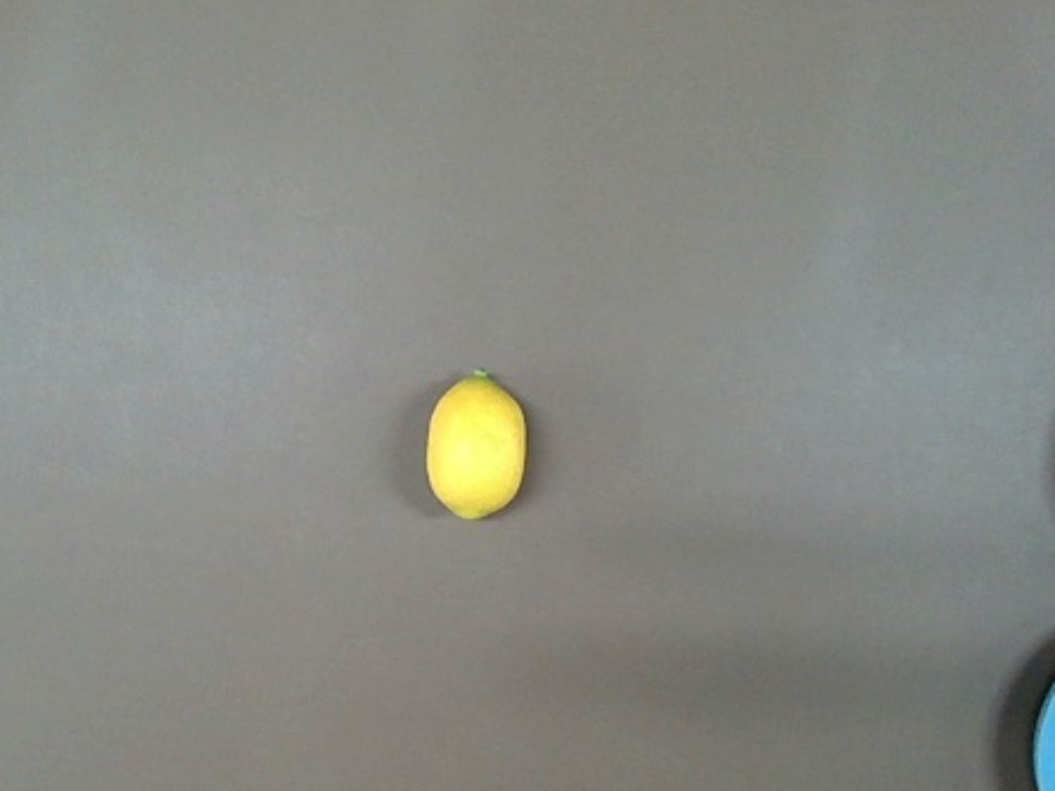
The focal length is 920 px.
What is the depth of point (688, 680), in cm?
63.1
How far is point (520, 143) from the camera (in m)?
0.59
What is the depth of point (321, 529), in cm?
62.2
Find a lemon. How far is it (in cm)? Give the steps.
Location: (475, 453)
Endpoints: (476, 370), (476, 517)
Apparent size = 517 - 370 = 147 px
Real size ≈ 9.2 cm
Depth = focal length · real size / apparent size = 920 · 9.2 / 147 = 57.6 cm
